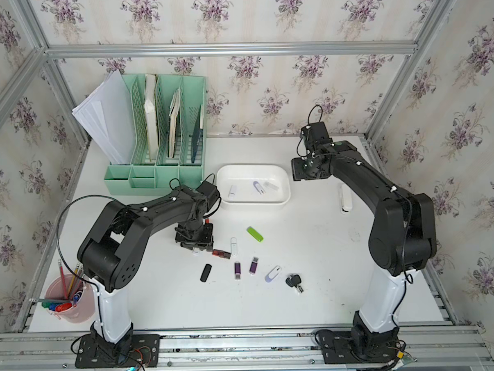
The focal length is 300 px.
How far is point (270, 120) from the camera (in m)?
1.231
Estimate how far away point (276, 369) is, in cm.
72.8
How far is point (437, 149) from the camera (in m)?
0.921
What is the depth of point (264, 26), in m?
0.948
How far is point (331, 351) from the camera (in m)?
0.740
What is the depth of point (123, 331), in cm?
63.7
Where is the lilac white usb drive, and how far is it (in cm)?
(270, 275), 86.7 cm
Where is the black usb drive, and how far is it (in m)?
(206, 272), 0.874 m
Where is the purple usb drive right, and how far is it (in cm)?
(253, 271), 88.0 cm
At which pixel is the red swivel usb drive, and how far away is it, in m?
(220, 254), 0.907 m
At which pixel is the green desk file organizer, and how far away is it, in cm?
(168, 120), 101.4 cm
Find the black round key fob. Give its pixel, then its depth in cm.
(293, 280), 83.2 cm
